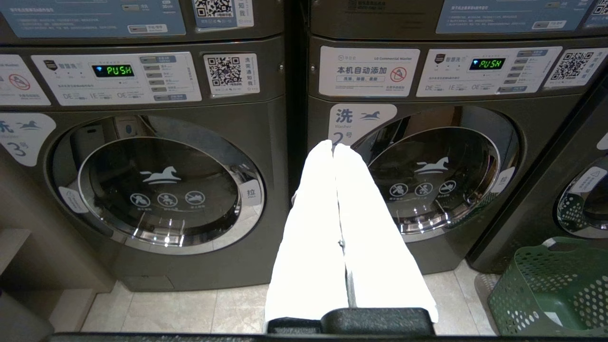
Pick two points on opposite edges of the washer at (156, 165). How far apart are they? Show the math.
Actual size ≈ 65.4 cm
Endpoints: (23, 171), (286, 161)
Apparent size = √((286 - 23)² + (171 - 161)²) = 263 px
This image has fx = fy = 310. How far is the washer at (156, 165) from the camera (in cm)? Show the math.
Depth = focal length × actual size / apparent size = 310 × 65.4 / 263 = 77.1 cm
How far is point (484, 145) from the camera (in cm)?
81.9
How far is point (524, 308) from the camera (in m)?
1.012
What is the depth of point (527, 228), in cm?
109.8
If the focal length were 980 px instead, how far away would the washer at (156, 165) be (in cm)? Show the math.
Depth = focal length × actual size / apparent size = 980 × 65.4 / 263 = 243.7 cm
